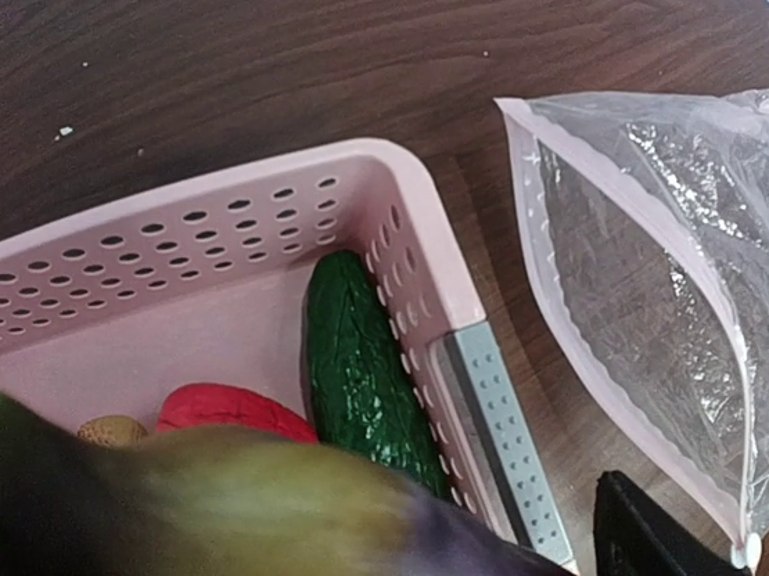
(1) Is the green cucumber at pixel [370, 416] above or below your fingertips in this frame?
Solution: above
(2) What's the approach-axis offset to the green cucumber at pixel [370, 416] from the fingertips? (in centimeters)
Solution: 6.0 cm
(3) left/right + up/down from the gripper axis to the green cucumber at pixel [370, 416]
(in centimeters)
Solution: 2.4 cm to the left; 3.2 cm down
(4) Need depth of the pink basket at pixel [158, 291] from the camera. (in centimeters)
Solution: 17.3 cm
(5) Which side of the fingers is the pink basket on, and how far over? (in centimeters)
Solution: 11.7 cm to the left
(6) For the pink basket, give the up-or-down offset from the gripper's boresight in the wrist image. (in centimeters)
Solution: 0.3 cm up
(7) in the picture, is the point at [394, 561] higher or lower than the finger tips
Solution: lower
